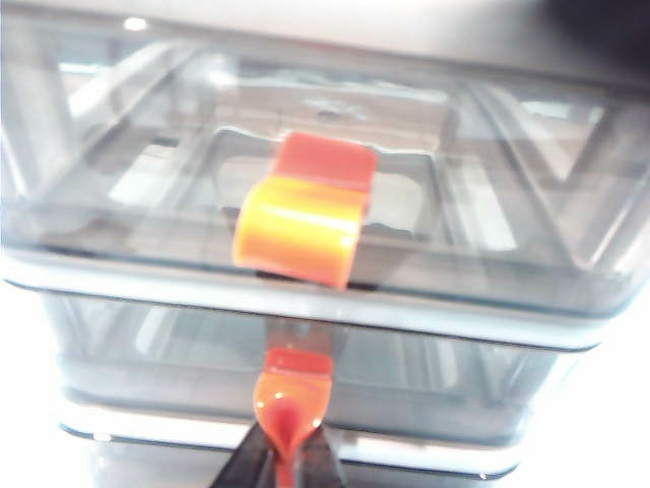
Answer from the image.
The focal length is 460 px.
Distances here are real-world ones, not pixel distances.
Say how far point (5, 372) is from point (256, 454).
15.2 centimetres.
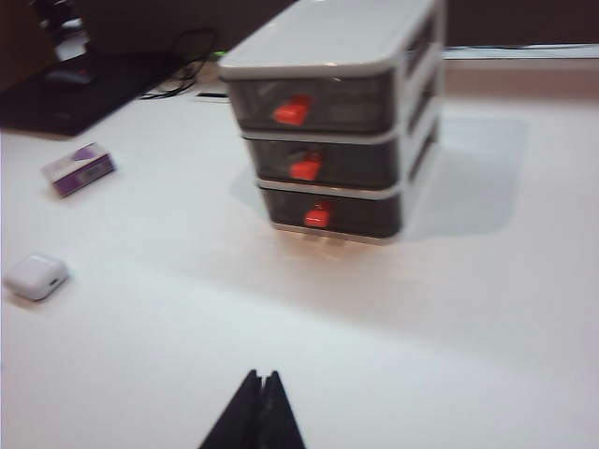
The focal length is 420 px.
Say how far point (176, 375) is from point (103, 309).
11.4 centimetres.
